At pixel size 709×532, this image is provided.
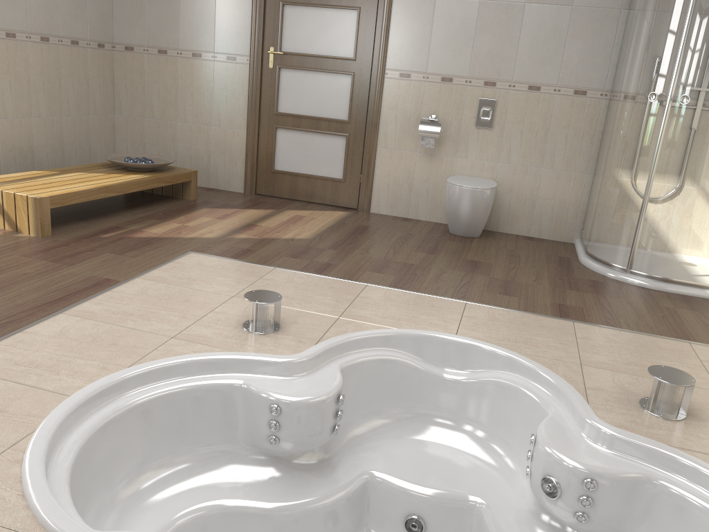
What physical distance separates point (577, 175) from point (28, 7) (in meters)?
3.91

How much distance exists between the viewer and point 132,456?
1.98 metres

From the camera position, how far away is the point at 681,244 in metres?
3.43

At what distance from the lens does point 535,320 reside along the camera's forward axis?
2.84 meters

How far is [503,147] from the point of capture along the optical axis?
4.39 metres

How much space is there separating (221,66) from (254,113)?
0.44 metres

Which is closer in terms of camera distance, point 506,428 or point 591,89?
point 506,428

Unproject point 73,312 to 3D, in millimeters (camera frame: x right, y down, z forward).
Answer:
(-1108, 185, 2424)

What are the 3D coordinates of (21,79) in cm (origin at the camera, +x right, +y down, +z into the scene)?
(-226, -126, 416)

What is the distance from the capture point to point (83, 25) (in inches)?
183

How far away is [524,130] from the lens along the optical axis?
14.2ft

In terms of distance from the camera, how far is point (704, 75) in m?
3.20

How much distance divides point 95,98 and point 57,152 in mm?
589

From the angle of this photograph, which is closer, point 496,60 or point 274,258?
point 274,258

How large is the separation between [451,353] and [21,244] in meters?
2.27

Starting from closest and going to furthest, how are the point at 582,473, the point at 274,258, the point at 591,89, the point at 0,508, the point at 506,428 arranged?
the point at 0,508
the point at 582,473
the point at 506,428
the point at 274,258
the point at 591,89

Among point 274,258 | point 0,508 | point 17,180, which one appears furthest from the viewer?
point 17,180

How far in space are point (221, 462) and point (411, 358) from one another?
0.85m

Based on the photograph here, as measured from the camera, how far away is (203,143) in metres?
5.01

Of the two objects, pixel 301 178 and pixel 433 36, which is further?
pixel 301 178

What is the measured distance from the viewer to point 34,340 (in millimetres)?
2164

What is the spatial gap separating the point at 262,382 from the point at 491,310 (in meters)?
1.26

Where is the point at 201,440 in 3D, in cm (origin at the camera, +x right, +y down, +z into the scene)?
(-53, 61, 215)
